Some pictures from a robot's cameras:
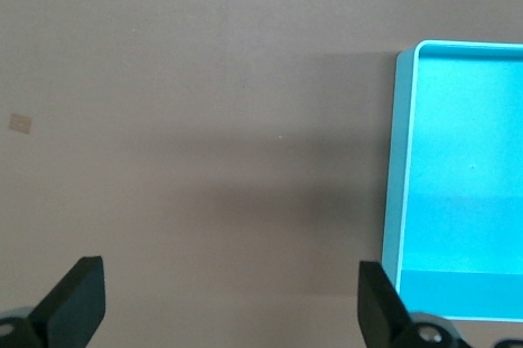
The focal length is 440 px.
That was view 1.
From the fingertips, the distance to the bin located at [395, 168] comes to 41.5 cm.
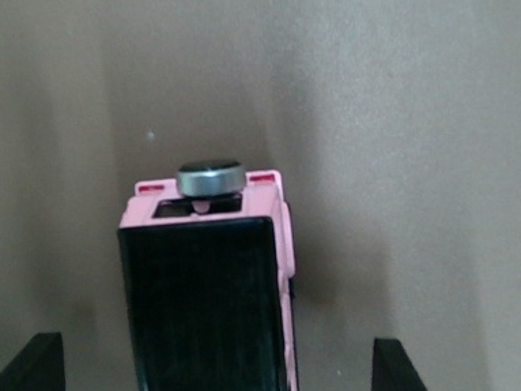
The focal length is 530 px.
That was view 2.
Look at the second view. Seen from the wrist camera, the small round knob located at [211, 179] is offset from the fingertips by 0.2 cm left.
